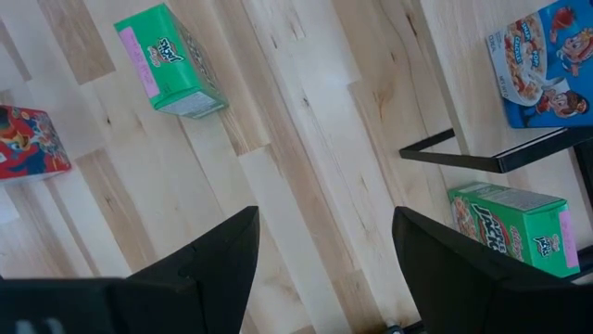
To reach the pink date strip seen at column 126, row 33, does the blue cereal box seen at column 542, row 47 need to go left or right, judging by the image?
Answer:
left
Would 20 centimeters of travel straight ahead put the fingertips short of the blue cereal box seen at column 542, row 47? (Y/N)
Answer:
N
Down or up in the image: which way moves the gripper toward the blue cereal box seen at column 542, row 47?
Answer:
up
